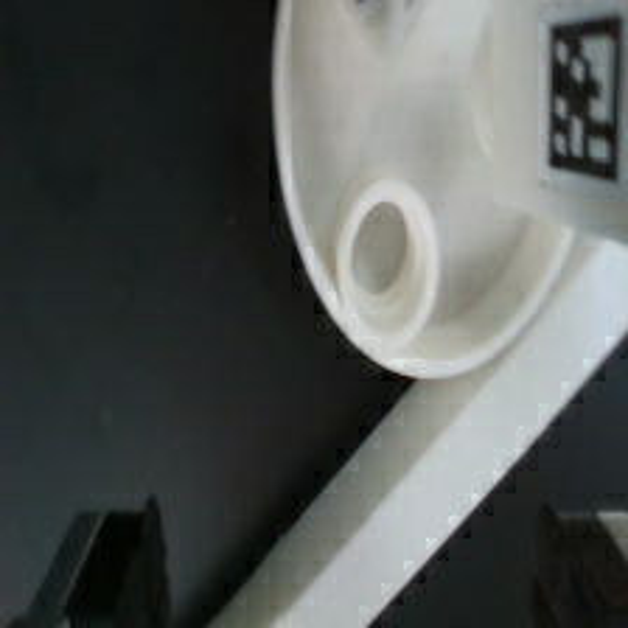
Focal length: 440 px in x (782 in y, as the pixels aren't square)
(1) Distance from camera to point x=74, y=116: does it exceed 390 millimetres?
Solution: no
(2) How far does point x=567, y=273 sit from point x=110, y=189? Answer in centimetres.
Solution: approximately 15.9 centimetres
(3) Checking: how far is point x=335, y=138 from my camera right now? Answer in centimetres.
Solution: approximately 15.6 centimetres
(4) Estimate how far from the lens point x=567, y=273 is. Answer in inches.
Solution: approximately 5.8 inches
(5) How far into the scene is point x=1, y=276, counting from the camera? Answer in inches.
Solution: approximately 6.4 inches
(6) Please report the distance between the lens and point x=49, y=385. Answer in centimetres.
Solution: approximately 17.1 centimetres
